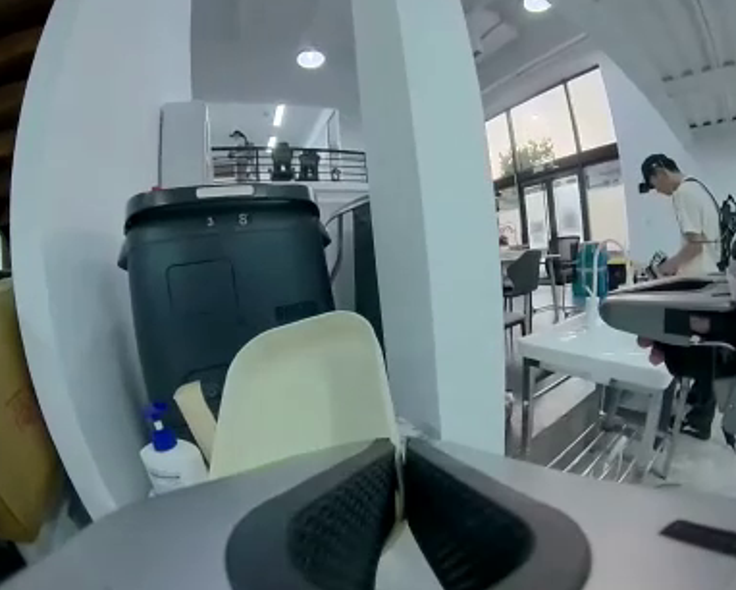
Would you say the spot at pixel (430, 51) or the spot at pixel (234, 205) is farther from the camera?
The spot at pixel (234, 205)

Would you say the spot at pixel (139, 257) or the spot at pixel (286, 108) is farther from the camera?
The spot at pixel (286, 108)

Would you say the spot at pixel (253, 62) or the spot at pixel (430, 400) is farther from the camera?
The spot at pixel (253, 62)

